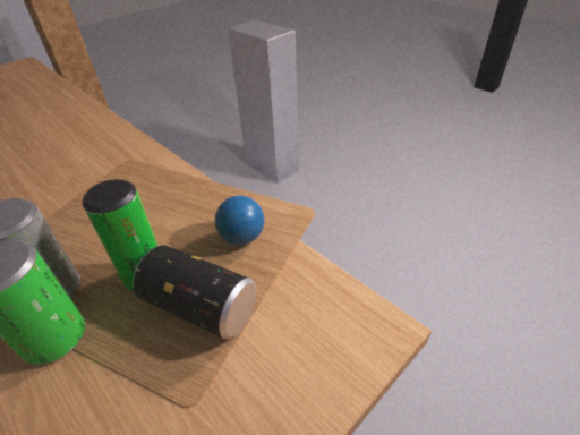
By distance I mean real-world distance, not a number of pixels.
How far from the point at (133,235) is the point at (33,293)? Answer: ~10 centimetres
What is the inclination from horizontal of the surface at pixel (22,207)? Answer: ~0°
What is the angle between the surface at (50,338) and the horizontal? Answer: ~90°
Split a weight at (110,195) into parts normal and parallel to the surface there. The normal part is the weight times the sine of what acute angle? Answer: ~90°
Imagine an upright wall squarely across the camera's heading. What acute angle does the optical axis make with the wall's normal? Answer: ~42°
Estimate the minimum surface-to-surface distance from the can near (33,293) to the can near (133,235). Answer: ~5 centimetres
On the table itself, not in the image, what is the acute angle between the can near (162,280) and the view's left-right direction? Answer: ~27°
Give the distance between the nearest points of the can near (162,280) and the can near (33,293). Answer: ~6 centimetres
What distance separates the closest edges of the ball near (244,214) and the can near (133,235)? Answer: ~7 centimetres
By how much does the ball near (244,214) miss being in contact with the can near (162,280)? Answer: ~5 centimetres
